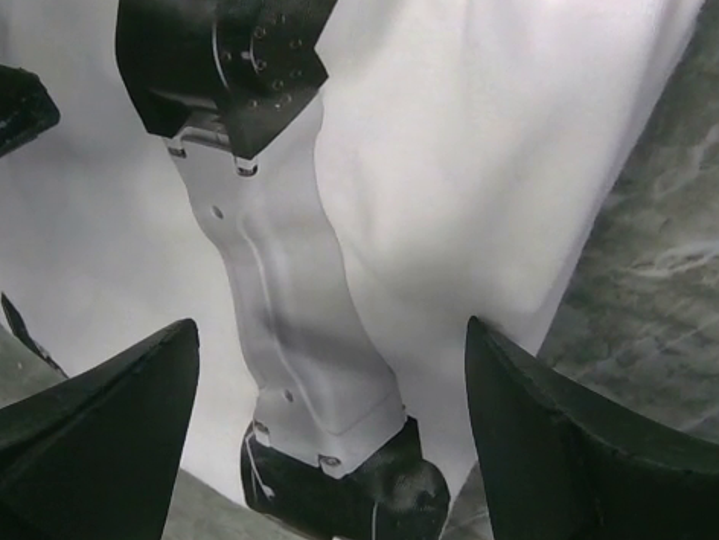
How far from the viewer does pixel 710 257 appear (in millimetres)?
138

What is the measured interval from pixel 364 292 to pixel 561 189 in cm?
5.5

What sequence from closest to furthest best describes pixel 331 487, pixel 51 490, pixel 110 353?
pixel 51 490, pixel 331 487, pixel 110 353

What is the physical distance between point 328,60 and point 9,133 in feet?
0.247

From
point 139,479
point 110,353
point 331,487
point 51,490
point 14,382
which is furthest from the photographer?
point 14,382

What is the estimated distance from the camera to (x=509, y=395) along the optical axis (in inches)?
4.16

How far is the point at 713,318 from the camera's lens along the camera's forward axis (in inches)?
5.55

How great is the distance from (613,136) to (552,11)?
0.025 m

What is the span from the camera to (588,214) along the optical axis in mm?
118

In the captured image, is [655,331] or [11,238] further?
[11,238]

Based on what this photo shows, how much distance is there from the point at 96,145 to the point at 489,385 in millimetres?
129

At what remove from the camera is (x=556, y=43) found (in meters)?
0.106

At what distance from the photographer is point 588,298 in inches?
6.02

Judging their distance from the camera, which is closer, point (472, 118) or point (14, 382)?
point (472, 118)

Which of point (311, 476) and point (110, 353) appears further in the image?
point (110, 353)

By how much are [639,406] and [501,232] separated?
0.067 metres

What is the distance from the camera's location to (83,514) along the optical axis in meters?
0.086

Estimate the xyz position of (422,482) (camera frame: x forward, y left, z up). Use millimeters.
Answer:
(159, -17, -56)

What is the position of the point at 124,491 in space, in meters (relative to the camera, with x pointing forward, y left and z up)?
(0.101, 0.040, -0.037)

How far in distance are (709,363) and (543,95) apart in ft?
0.268

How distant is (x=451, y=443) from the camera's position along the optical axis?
0.513 ft

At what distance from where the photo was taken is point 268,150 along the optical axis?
149 mm

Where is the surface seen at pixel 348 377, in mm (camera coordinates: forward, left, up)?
(158, 3, -28)
